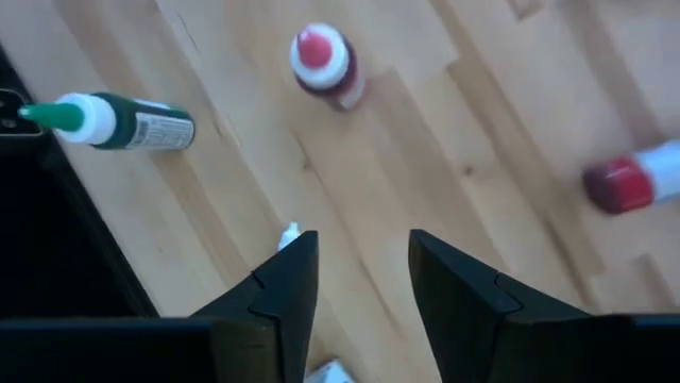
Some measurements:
**Question:** To tow the bottle at pixel (104, 120) toward the nearer side edge of the picture, do you pull it right?
**Answer:** no

**Question:** If the wrist camera were remounted upside down, on which side of the gripper would the green cap at pixel (57, 116) show up in its photos, left or right?
**Answer:** right

